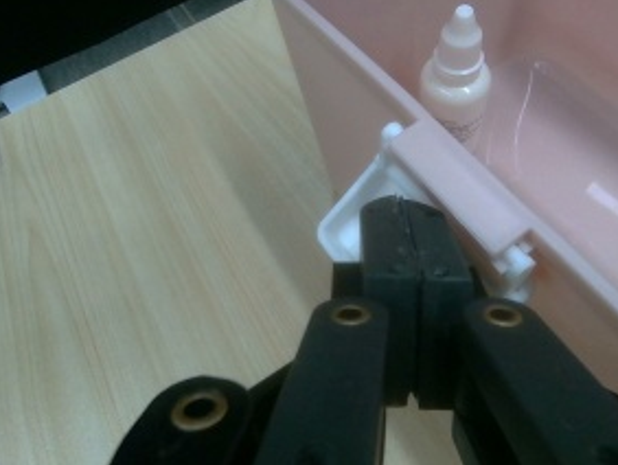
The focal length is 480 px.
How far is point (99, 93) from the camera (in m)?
0.29
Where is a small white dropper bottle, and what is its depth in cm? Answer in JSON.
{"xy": [456, 73], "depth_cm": 19.2}
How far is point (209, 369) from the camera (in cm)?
20.5
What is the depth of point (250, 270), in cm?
22.6
